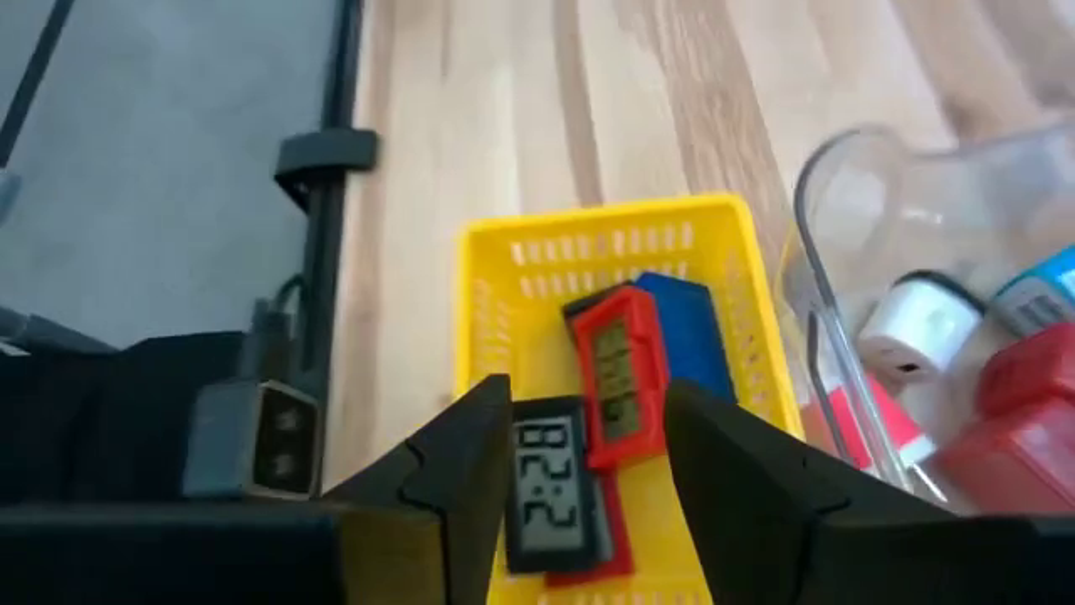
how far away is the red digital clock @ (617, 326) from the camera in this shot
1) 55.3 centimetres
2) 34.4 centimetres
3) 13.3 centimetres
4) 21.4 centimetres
4
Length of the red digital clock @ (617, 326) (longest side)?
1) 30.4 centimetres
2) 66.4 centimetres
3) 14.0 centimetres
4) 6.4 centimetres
4
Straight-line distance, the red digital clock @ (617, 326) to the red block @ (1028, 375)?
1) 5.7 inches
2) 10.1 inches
1
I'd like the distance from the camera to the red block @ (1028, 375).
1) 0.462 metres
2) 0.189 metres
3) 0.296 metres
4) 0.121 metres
2
